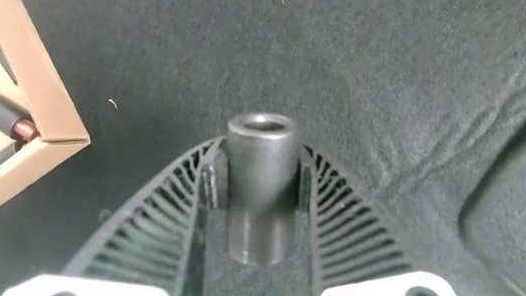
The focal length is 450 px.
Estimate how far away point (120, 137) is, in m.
0.28
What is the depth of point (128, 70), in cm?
27.9
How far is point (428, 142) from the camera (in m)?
0.23
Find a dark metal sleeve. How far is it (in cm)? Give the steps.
Location: (264, 143)
Opposite edges: (228, 189), (298, 189)
Size in the image = 298 - 228 = 70 px
True size ≈ 1.8 cm
Distance from the camera = focal length × true size / size in the image = 450 × 1.8 / 70 = 11.6 cm
